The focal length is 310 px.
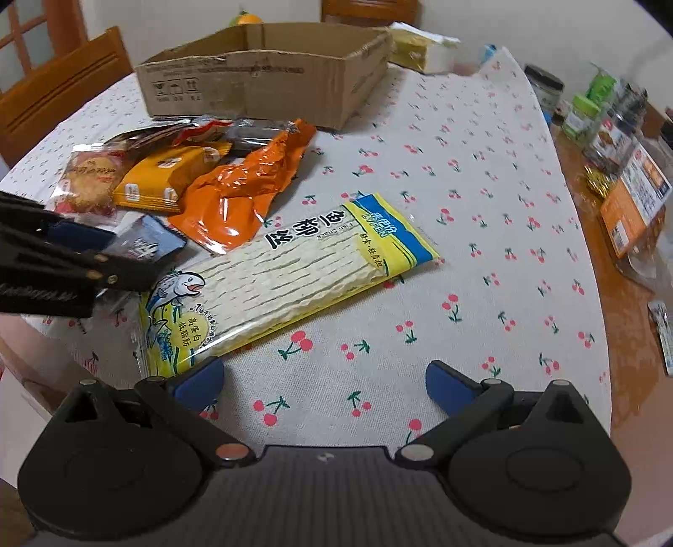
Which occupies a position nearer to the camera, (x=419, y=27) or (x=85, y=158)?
(x=85, y=158)

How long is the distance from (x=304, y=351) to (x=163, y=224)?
13.0 cm

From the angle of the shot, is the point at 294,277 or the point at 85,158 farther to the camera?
the point at 85,158

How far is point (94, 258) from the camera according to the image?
119 millimetres

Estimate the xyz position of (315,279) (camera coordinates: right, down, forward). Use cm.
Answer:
(-0.6, -0.5, 16.8)

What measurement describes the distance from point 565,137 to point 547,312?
14.66 inches

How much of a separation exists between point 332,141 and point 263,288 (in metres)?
0.170

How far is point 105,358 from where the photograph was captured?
14.8cm

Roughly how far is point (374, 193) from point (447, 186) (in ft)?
0.214

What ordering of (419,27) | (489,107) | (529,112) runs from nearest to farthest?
(529,112), (489,107), (419,27)

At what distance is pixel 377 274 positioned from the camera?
17.2 centimetres

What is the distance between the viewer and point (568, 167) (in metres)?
0.281

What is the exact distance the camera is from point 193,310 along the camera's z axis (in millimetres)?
156

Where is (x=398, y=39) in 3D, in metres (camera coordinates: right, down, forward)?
(0.116, -0.397, 0.374)

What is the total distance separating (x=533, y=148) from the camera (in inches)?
11.30

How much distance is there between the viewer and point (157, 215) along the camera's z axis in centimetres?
21.0

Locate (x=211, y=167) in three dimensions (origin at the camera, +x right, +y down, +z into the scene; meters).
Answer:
(-0.095, -0.100, 0.234)

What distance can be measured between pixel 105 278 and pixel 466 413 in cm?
15.2

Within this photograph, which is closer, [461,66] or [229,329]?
[229,329]

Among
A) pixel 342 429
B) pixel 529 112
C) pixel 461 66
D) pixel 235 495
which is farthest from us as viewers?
pixel 461 66

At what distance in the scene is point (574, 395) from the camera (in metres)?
0.065

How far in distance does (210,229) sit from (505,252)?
8.04 inches

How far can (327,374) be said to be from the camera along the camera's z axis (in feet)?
0.491
